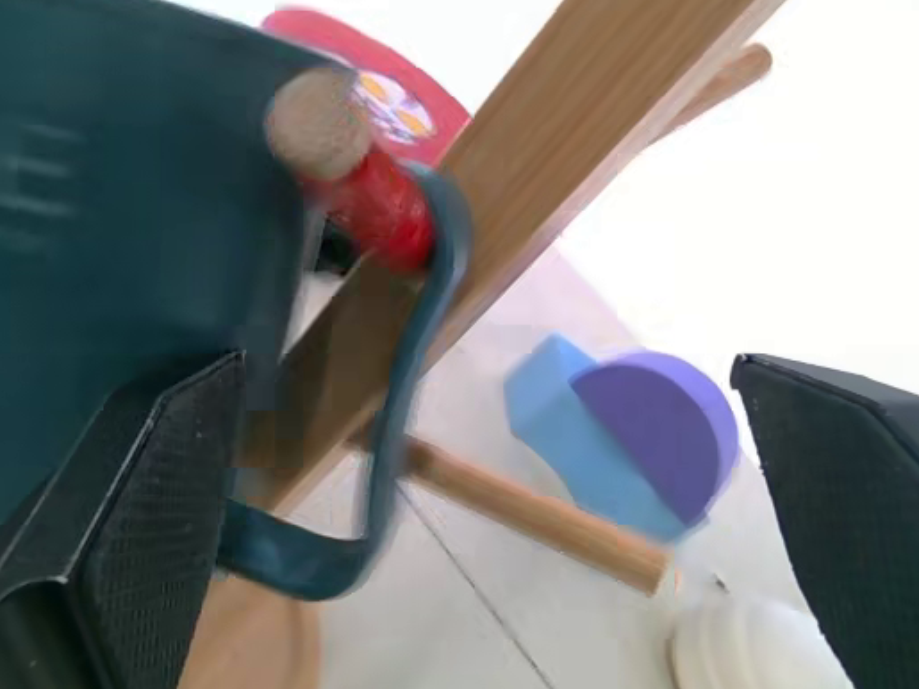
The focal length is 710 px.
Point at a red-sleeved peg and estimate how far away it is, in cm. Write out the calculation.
Pixel: (373, 191)
Opposite edges: (315, 198), (388, 154)
Size in the image = √((388 − 315)² + (198 − 154)²) = 85 px
True size ≈ 1.1 cm
Distance = focal length × true size ÷ size in the image = 710 × 1.1 ÷ 85 = 9.2 cm
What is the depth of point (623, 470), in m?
0.393
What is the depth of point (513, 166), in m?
0.111
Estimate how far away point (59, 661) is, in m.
0.059
